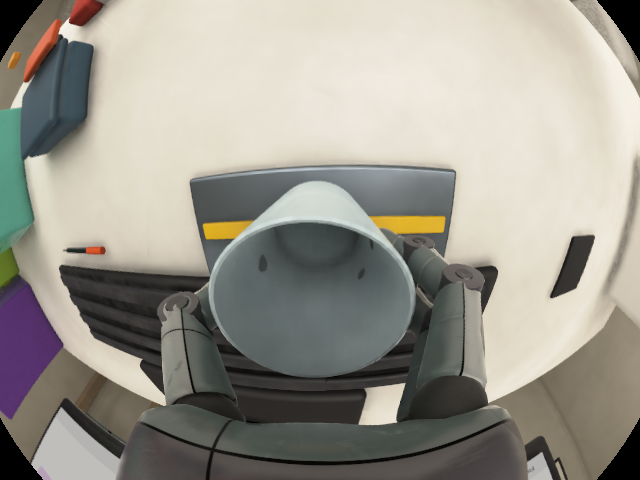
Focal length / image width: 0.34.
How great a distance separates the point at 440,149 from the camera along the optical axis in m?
0.162

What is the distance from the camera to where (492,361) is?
292 millimetres

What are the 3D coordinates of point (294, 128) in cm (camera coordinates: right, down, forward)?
(-2.0, -8.9, 16.0)

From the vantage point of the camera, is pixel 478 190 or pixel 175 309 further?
pixel 478 190

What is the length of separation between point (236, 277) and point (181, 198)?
0.487 ft

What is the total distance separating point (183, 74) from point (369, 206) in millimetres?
212

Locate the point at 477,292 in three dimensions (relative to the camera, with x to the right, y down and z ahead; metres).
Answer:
(0.055, 0.018, 0.062)

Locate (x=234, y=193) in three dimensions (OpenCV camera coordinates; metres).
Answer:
(-0.072, -0.039, 0.173)

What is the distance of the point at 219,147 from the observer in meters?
0.165

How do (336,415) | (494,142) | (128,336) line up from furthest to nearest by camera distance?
(336,415) > (128,336) > (494,142)

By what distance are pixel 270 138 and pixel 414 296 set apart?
15.7 centimetres

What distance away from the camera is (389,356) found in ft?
0.728

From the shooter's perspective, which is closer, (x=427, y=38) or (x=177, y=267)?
(x=427, y=38)

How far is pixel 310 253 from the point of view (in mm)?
160

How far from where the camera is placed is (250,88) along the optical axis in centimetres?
14.5

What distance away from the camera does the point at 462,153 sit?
16.1cm

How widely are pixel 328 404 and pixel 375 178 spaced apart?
1.044ft

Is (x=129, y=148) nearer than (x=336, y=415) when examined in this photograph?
Yes

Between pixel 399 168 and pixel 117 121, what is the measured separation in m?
0.300

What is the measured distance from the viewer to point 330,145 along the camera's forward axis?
0.165m

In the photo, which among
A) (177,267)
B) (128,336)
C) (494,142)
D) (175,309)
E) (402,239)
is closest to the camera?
(175,309)

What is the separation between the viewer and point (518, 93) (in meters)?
0.127

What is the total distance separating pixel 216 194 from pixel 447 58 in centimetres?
24.2
